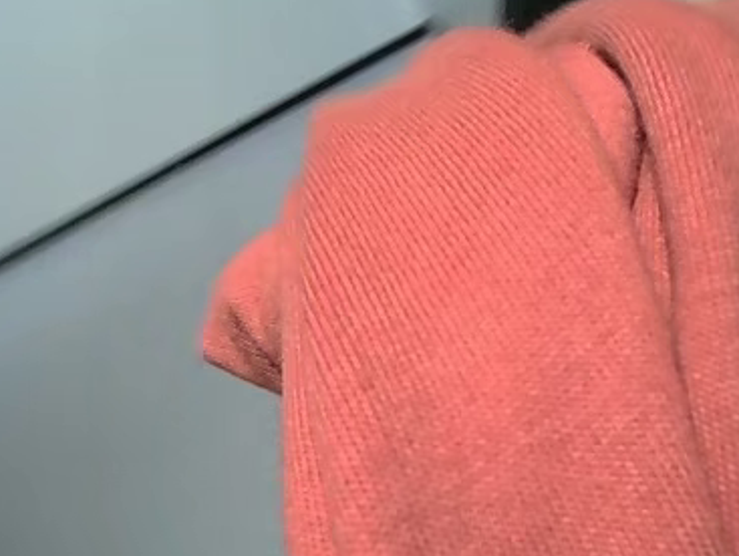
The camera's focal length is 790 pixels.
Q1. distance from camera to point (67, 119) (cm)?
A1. 168.4 cm

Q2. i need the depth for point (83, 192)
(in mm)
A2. 1766 mm

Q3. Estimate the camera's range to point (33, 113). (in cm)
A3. 165.8 cm

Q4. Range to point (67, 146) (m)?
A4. 1.709 m

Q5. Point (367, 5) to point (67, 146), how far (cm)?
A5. 69.0 cm

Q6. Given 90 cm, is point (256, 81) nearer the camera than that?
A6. No

